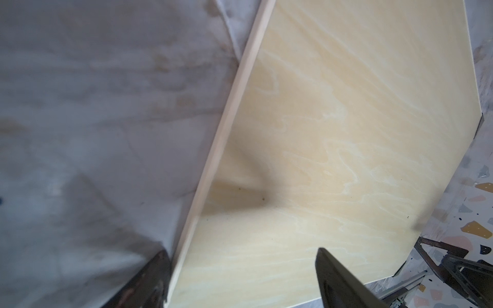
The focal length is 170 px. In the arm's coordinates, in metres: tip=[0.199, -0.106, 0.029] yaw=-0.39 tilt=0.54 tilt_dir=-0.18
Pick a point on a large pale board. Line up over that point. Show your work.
Large pale board: at (355, 125)
Where the gripper would land: (232, 237)
Error right in the picture: about 0.097 m
Error up in the picture: about 0.056 m
Picture right, in the arm's axes = (cos(yaw), sin(yaw)) = (cos(-0.39), sin(-0.39)) = (0.925, -0.380)
Picture up, in the arm's axes = (-sin(yaw), cos(yaw)) = (0.380, 0.925)
Move = error right * picture right + error up * picture up = 0.097 * (0.925, -0.380) + 0.056 * (0.380, 0.925) = (0.111, 0.015) m
Target = tip + move = (0.199, -0.106) + (0.111, 0.015) = (0.310, -0.091) m
Distance to move = sqrt(0.111^2 + 0.015^2) = 0.112 m
Lined up before the move (within 0.02 m)? 0.112 >= 0.02, so no
